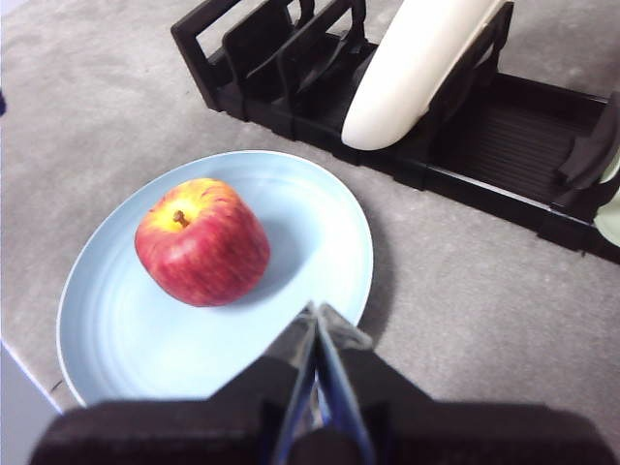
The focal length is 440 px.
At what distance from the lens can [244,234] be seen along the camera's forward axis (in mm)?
242

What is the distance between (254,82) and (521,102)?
0.696ft

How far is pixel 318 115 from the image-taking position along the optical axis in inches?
14.27

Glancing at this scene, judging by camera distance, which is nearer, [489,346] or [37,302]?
[489,346]

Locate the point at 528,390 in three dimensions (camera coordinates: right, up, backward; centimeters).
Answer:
(10.7, -8.1, -22.3)

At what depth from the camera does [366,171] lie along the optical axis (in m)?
0.328

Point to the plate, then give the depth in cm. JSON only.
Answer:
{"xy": [310, 241], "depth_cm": 29.5}

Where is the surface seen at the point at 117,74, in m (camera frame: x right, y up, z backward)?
(-0.214, 0.168, -0.470)

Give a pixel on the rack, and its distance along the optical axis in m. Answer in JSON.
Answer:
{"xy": [484, 144], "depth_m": 0.313}

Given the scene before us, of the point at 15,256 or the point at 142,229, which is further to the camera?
the point at 15,256

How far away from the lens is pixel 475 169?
0.992 feet

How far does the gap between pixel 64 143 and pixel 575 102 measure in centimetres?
43.4

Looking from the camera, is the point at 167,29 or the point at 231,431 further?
the point at 167,29

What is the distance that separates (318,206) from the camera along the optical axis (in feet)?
1.000

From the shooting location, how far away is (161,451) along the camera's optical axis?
5.3 centimetres

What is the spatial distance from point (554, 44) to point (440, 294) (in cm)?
25.4

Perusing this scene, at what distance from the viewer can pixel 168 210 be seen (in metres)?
0.249

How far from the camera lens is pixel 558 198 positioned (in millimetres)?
274

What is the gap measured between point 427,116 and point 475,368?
14.6 cm
